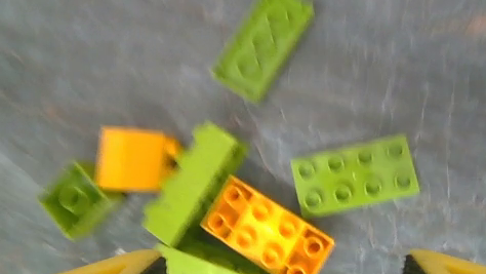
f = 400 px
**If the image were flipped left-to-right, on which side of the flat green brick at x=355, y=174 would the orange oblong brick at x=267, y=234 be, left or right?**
right

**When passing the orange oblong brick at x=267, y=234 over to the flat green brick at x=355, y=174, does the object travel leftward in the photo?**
no

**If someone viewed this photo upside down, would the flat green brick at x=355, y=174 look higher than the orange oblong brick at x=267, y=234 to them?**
no

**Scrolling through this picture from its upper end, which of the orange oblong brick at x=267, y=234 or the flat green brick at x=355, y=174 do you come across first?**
the flat green brick

